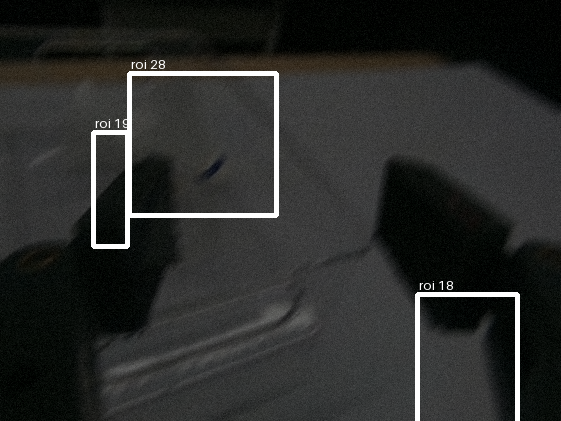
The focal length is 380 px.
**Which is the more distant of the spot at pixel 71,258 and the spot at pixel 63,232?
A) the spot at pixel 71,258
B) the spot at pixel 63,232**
B

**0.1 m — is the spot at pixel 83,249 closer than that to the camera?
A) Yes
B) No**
A

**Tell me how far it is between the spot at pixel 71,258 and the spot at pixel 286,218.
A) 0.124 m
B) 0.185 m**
B

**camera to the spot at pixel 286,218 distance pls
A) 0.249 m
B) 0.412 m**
A

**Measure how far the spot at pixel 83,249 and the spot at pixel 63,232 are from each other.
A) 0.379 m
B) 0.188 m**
B

